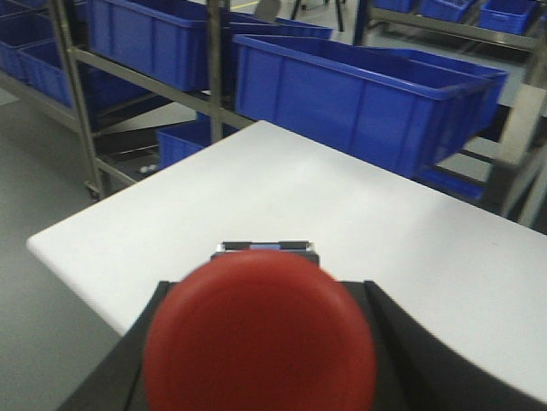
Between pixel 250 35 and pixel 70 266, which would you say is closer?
pixel 70 266

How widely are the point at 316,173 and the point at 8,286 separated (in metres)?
1.248

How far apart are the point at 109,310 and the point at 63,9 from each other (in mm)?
1192

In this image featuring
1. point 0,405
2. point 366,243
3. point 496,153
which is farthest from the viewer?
point 0,405

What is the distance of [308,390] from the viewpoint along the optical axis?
0.074 m

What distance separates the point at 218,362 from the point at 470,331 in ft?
1.633

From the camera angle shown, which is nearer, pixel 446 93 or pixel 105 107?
pixel 446 93

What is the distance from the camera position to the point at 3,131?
235.1cm

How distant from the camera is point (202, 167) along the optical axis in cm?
74.4

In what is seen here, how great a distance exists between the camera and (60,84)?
5.486 feet

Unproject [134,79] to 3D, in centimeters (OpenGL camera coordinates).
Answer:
(-38.9, 35.3, -124.5)

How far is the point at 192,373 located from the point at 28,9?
270.0cm

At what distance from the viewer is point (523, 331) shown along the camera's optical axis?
1.659ft

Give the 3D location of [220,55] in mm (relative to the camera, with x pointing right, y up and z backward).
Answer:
(-120, 339, -1003)

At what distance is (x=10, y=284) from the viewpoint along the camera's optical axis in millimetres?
1497

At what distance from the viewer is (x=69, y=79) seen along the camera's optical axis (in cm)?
150.6

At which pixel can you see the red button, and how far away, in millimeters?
(260, 340), 75 millimeters

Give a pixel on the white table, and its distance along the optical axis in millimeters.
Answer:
(357, 219), 650 millimeters

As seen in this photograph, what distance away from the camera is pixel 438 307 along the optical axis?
528 millimetres
